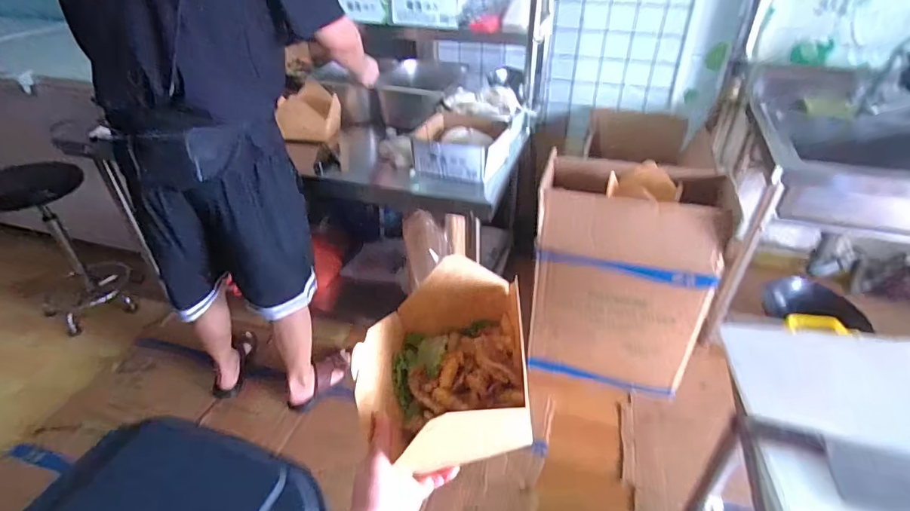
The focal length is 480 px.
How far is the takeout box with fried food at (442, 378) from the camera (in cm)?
53.1
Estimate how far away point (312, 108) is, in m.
1.415
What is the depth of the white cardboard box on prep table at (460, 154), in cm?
133.8
